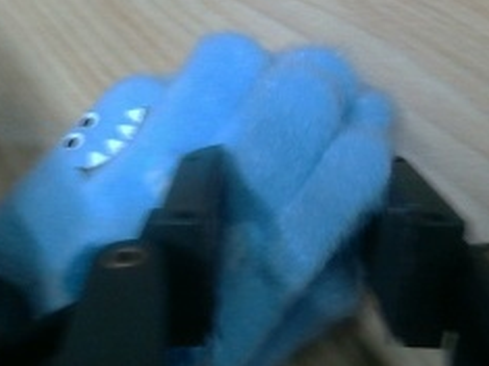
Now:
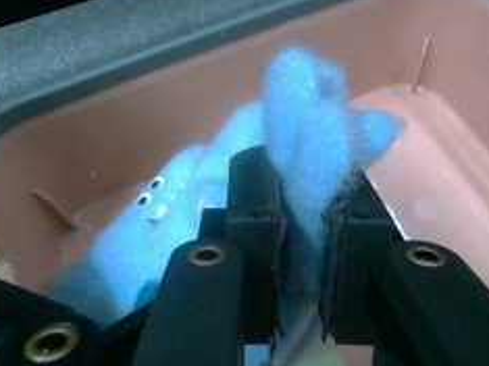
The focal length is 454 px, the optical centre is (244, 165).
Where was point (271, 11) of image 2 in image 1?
out of view
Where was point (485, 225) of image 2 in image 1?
out of view
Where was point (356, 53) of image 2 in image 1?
out of view
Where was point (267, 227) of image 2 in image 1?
on the gripper
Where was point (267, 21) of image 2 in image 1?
out of view
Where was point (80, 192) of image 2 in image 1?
out of view
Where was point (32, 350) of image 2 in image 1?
on the gripper
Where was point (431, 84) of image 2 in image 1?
out of view
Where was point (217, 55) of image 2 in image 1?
out of view
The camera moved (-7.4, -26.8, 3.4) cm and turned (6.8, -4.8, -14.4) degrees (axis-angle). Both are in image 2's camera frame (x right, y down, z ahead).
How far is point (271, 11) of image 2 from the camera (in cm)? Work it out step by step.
In image 1: out of view, so can't triangulate
Estimated depth ≈ 21.7 cm
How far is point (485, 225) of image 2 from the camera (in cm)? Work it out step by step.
In image 1: out of view, so can't triangulate
Estimated depth ≈ 23.7 cm
